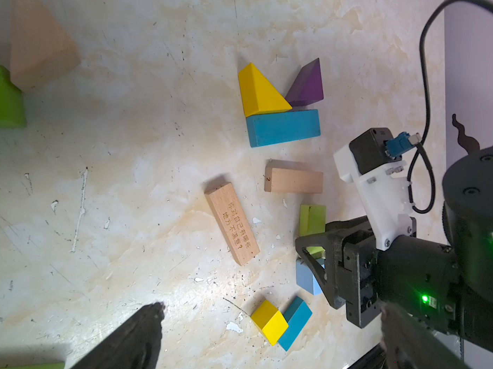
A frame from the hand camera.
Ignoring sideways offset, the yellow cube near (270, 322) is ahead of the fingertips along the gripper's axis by 0.09 m.
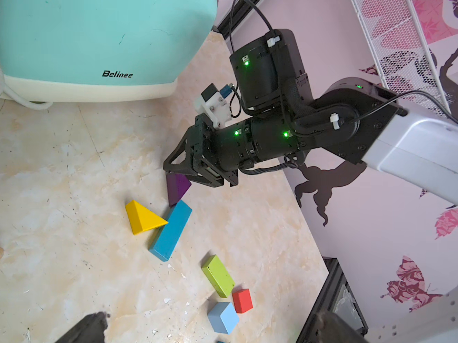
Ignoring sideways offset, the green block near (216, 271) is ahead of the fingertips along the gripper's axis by 0.22 m.
